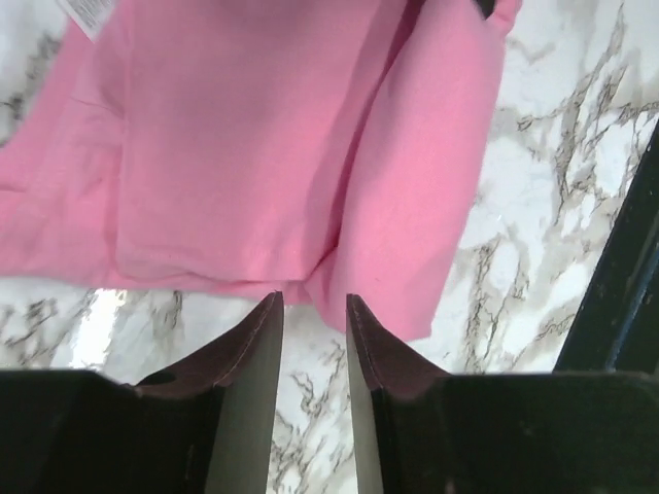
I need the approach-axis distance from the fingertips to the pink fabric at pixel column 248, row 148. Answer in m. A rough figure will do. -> 0.09 meters forward.
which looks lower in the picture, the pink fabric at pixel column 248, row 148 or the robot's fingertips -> The robot's fingertips are lower in the picture.
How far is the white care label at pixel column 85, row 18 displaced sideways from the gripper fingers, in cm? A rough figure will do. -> I'd say 10 centimeters left.
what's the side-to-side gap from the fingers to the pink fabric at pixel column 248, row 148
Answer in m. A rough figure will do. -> 0.03 meters left or so.
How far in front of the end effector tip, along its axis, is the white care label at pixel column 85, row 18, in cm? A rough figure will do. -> 11 centimeters along the approach axis.
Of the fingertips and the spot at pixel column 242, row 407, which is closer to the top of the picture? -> The fingertips are closer to the top edge than the spot at pixel column 242, row 407.
